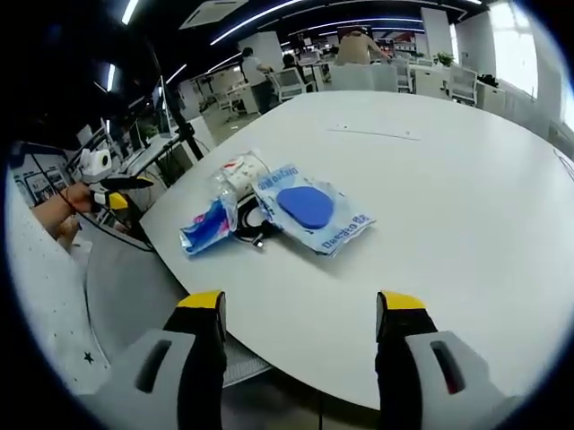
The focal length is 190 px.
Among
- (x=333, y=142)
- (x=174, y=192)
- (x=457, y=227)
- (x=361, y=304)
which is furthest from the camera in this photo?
(x=174, y=192)

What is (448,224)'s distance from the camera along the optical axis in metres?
0.234

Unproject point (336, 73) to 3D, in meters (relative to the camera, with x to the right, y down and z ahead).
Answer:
(0.262, -0.893, 1.000)

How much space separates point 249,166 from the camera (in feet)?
1.289

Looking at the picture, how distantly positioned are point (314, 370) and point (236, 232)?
253 mm

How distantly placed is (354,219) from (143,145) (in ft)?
5.410

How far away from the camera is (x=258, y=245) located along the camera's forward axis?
0.298 metres

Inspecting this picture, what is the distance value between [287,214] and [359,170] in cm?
18.8

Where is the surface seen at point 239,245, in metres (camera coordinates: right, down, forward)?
(-0.101, 0.064, 0.318)

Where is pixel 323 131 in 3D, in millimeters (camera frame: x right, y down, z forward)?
(83, -247, 565)

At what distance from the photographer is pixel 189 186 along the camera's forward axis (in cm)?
54.2

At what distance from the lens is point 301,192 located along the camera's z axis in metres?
0.335

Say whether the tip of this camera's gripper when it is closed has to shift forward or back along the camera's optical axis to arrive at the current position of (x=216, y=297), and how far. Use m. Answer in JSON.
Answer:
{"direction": "back", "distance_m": 0.038}

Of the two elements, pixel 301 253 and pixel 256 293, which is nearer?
pixel 256 293

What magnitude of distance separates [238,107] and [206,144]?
2.935 meters

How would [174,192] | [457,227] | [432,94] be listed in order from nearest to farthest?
[457,227] → [174,192] → [432,94]

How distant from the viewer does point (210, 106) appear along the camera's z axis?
4475mm

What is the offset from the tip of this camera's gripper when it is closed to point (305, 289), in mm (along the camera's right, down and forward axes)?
(0, 53, 108)

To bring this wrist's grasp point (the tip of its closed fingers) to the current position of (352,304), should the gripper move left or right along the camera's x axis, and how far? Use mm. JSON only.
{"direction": "right", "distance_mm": 56}

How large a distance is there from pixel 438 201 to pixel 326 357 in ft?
1.001

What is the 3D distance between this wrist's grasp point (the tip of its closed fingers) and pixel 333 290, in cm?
11.5

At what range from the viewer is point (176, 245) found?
362 mm

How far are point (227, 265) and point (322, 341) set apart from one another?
0.195 m

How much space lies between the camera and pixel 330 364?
0.157 meters

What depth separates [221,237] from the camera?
0.985 ft

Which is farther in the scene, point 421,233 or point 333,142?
point 333,142

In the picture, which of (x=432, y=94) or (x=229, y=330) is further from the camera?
(x=432, y=94)
